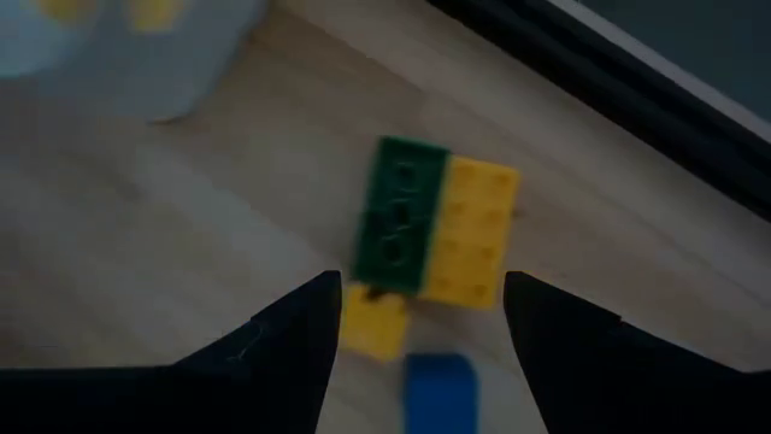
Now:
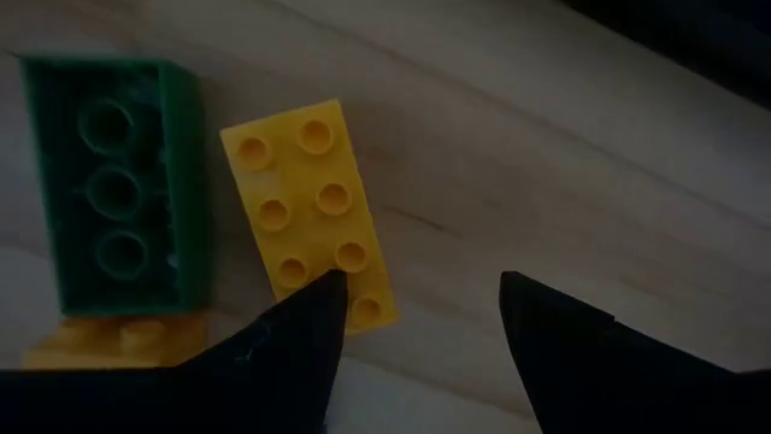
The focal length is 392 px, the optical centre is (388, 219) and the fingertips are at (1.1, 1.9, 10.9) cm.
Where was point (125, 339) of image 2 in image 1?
[382, 303]
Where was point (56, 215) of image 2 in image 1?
[366, 219]
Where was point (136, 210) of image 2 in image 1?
[409, 225]
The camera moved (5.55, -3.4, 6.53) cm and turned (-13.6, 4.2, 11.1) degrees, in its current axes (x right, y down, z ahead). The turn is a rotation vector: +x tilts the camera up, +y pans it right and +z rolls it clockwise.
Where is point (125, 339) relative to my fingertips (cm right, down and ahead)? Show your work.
Match in image 1: (382, 303)
Lens distortion: small
Without the rotation = (382, 303) rotated by (13.6, -4.2, -11.1) degrees = (361, 212)
Parallax in x = 361 - 125 = 236 px
Pixels from centre = 361 - 388 = -27 px
Depth = (focal length × move right - pixels from centre × move ahead) / parallax = (392 × 5.55 - (-27) × 6.53) / 236 = (2175.6 - (-176.31)) / 236 = 2351.91 / 236 = 10.0 cm
Right of the camera = (x - centre x) × depth / focal length = (125 - 388) × 10.0 / 392 = -6.7 cm
Down from the camera = (y - centre y) × depth / focal length = (339 - 219) × 10.0 / 392 = 3.1 cm
Offset = (right, down, depth) - fingertips = (-6.7, 3.1, 10.0) - (1.1, 1.9, 10.9) = (-7.8, 1.2, -0.9) cm
Between the fingers? no
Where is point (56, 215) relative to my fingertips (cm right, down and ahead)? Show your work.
Match in image 1: (366, 219)
Lens distortion: small
Without the rotation = (366, 219) rotated by (13.6, -4.2, -11.1) degrees = (327, 132)
Parallax in x = 327 - 56 = 271 px
Pixels from centre = 327 - 388 = -61 px
Depth = (focal length × move right - pixels from centre × move ahead) / parallax = (392 × 5.55 - (-61) × 6.53) / 271 = (2175.6 - (-398.33)) / 271 = 2573.93 / 271 = 9.5 cm
Right of the camera = (x - centre x) × depth / focal length = (56 - 388) × 9.5 / 392 = -8.0 cm
Down from the camera = (y - centre y) × depth / focal length = (215 - 219) × 9.5 / 392 = -0.1 cm
Offset = (right, down, depth) - fingertips = (-8.0, -0.1, 9.5) - (1.1, 1.9, 10.9) = (-9.1, -2.0, -1.4) cm
Between the fingers? no
